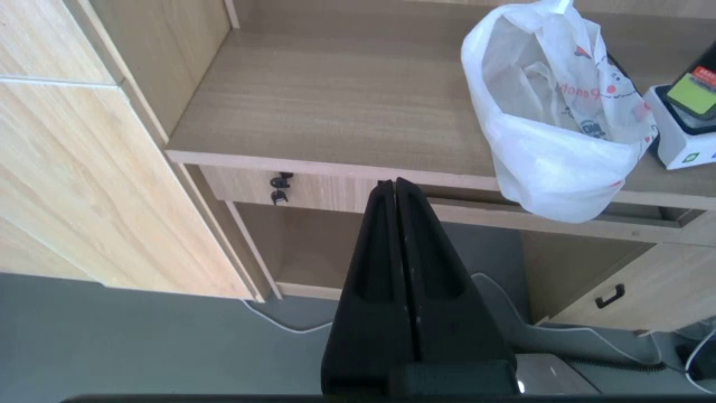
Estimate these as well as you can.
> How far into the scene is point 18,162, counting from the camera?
about 532 mm
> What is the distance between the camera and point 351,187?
about 531 mm
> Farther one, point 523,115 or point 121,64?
point 523,115
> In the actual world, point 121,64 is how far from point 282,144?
about 199 mm
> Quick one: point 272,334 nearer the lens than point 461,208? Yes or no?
no
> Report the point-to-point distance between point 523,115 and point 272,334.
about 805 mm
